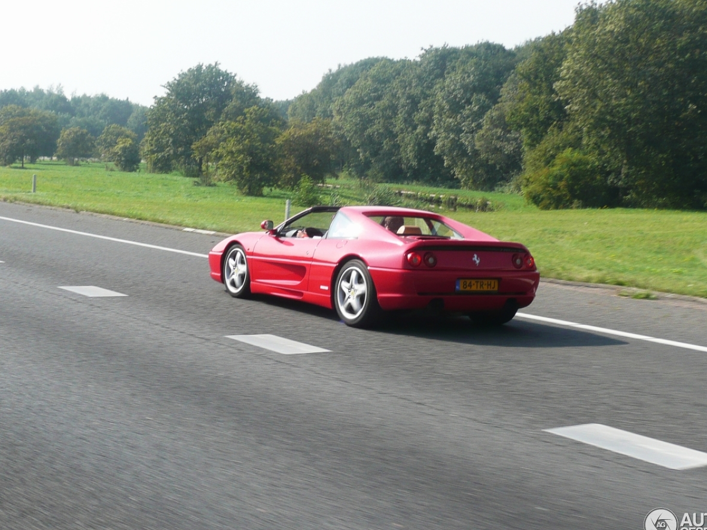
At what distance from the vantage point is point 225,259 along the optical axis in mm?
11188

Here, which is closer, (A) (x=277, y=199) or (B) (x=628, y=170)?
(B) (x=628, y=170)

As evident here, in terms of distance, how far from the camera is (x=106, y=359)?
23.0ft

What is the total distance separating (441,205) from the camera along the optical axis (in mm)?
63693

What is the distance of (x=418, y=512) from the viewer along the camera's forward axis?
3.86m

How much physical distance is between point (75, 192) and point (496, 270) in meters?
43.6

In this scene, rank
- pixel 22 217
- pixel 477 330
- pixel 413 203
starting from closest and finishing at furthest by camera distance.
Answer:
pixel 477 330 < pixel 22 217 < pixel 413 203

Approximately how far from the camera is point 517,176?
256 feet

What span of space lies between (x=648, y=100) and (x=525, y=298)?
140 feet

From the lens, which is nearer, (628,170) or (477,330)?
(477,330)

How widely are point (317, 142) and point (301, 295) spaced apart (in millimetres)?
68223

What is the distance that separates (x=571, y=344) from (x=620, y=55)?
44.1m

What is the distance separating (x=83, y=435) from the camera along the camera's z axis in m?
4.89

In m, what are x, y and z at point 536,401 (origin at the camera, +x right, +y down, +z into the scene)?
(1.18, 0.88, 6.06)

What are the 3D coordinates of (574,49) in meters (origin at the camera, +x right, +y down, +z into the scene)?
(12.31, -12.01, 51.92)

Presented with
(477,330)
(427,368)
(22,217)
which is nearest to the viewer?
(427,368)

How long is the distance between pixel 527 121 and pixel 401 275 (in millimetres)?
59305

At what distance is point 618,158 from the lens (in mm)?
51846

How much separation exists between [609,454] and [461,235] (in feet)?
15.6

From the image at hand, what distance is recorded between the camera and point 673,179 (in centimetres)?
5043

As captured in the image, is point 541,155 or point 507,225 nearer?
point 507,225

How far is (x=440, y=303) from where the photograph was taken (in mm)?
8693

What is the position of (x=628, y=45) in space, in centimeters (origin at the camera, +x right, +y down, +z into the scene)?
(1439, -1145, 4872)
